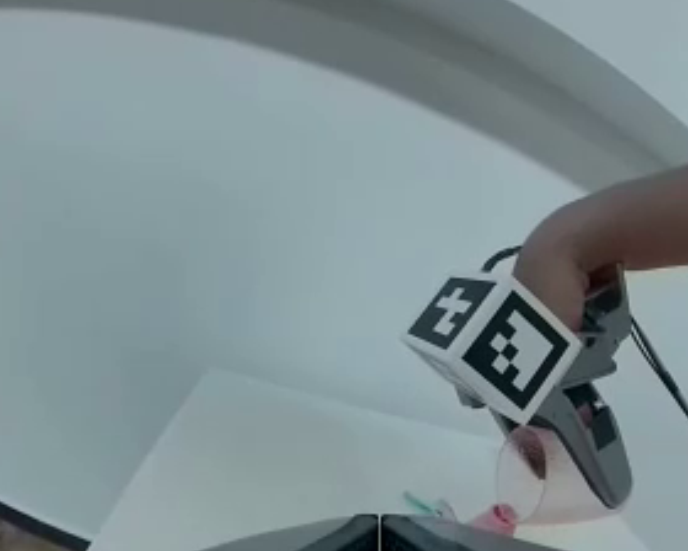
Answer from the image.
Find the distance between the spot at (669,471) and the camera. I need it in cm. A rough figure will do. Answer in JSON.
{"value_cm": 79}
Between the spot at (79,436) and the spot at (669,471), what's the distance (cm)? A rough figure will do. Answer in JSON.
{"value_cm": 163}
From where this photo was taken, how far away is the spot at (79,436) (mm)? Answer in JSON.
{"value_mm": 712}
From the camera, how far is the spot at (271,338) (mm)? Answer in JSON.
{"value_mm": 690}
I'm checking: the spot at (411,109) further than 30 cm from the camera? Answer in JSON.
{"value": true}
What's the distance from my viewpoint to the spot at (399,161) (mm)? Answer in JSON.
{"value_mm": 653}
